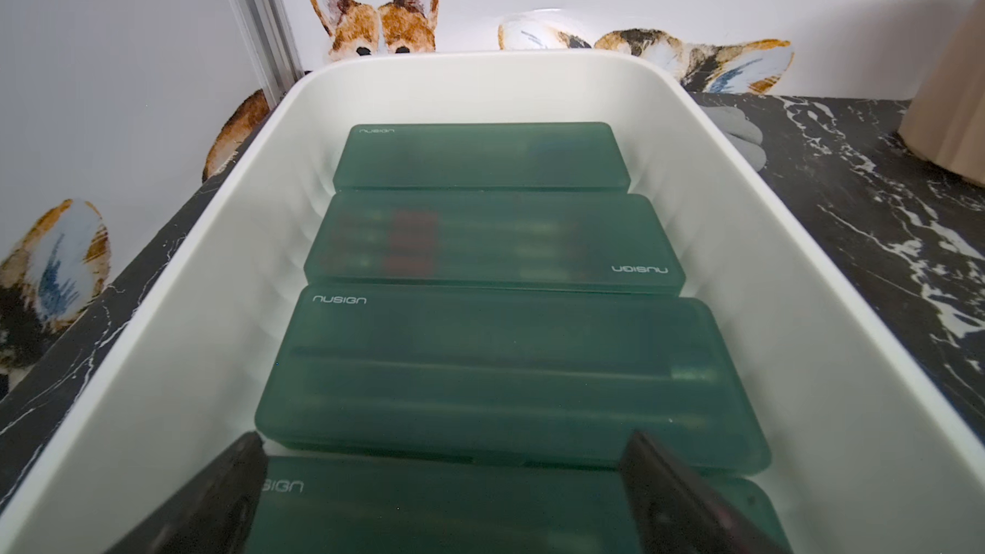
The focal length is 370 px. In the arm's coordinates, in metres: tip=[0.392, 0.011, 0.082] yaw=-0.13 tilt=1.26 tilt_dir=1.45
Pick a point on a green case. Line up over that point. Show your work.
Green case: at (542, 154)
Where the gripper would land: (452, 500)
Error right in the picture ≈ 0.064 m
Error up in the picture ≈ 0.185 m
Picture right, in the arm's axes = (cos(yaw), sin(yaw)) = (cos(-0.13), sin(-0.13)) = (0.992, -0.130)
Picture up, in the arm's axes = (-sin(yaw), cos(yaw)) = (0.130, 0.992)
Move = error right · picture right + error up · picture up = 0.064 · (0.992, -0.130) + 0.185 · (0.130, 0.992) = (0.088, 0.175) m
Goal = tip + move = (0.392, 0.011) + (0.088, 0.175) = (0.480, 0.186) m
Distance to move = √(0.088² + 0.175²) = 0.196 m
Lined up before moving (within 0.02 m)? 0.196 ≥ 0.02, so no
